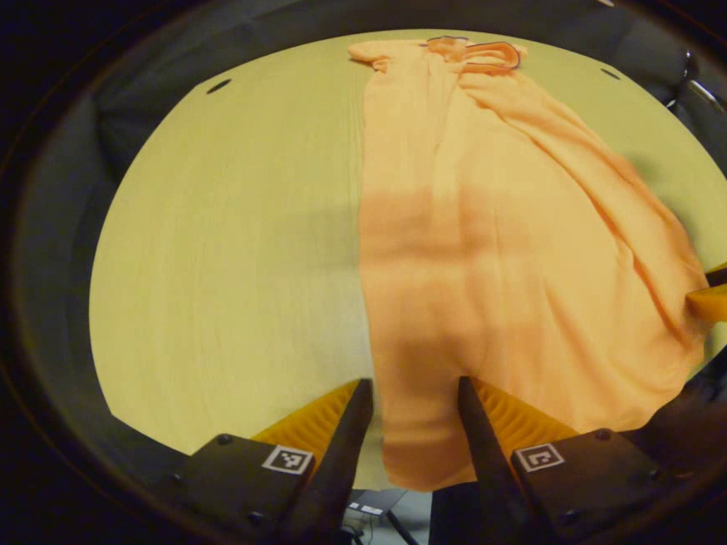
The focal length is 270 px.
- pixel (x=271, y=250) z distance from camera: 7.5 inches
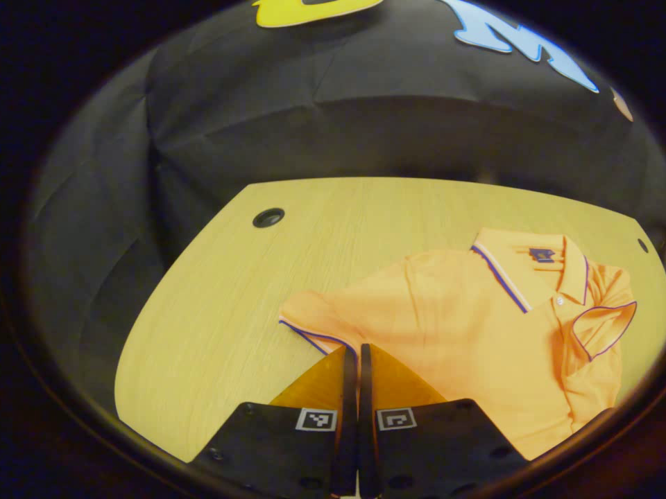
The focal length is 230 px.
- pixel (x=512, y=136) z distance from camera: 11.1 inches
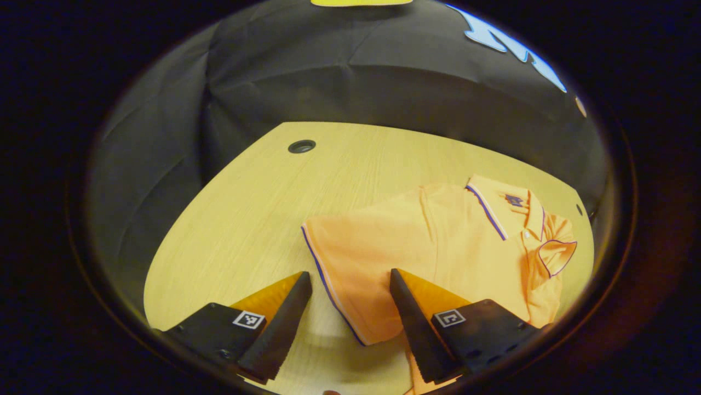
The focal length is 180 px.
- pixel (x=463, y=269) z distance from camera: 5.8 inches
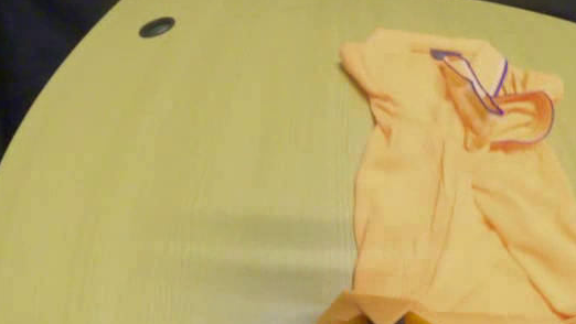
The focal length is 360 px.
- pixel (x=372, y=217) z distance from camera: 11.4 inches
